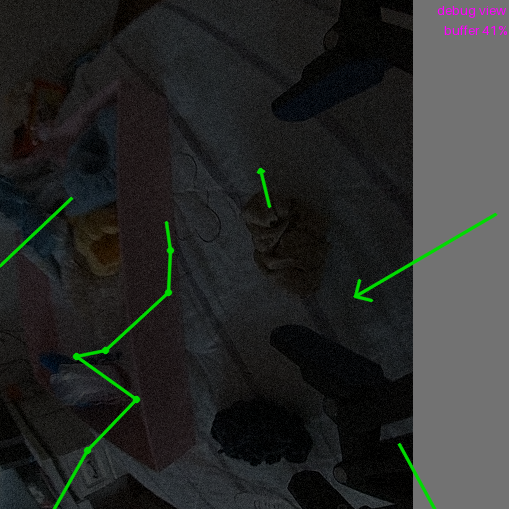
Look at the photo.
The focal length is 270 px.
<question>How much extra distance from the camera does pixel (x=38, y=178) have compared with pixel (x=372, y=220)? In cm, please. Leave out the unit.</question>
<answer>9</answer>
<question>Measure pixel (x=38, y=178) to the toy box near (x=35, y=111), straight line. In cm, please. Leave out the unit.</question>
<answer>99</answer>
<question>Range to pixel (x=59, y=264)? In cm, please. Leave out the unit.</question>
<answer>23</answer>
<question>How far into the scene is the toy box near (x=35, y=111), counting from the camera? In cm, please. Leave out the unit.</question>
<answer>84</answer>
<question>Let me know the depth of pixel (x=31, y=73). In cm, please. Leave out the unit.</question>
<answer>92</answer>
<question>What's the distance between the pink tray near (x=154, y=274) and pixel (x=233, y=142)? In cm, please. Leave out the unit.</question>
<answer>9</answer>
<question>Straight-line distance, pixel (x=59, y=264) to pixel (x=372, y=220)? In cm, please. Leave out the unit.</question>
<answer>25</answer>
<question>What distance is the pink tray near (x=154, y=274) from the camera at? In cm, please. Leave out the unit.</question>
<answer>16</answer>
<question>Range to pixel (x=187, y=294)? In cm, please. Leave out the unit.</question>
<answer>18</answer>
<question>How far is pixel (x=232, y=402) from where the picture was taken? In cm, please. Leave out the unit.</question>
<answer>16</answer>
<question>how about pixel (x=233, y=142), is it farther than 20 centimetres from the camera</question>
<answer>No.</answer>
